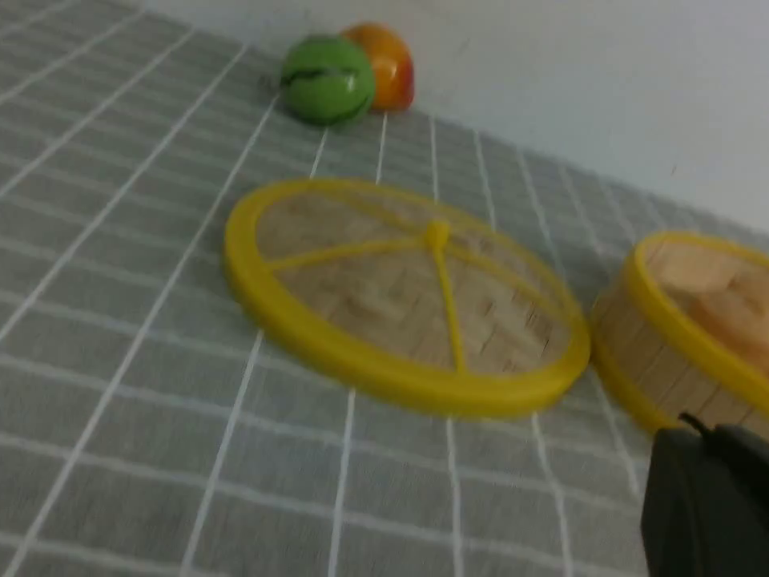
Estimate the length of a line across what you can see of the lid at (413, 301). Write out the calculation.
Actual size ≈ 20.1 cm
Edges: (226, 231), (585, 365)
Size in the image = sqrt((585 - 226)^2 + (365 - 231)^2) = 383 px
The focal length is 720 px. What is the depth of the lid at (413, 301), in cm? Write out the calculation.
Distance from the camera = focal length * actual size / size in the image = 720 * 20.1 / 383 = 37.8 cm
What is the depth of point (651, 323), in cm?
38.5
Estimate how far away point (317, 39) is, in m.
0.579
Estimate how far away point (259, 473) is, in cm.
26.3
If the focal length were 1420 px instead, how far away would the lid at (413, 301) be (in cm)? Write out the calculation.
Distance from the camera = focal length * actual size / size in the image = 1420 * 20.1 / 383 = 74.5 cm
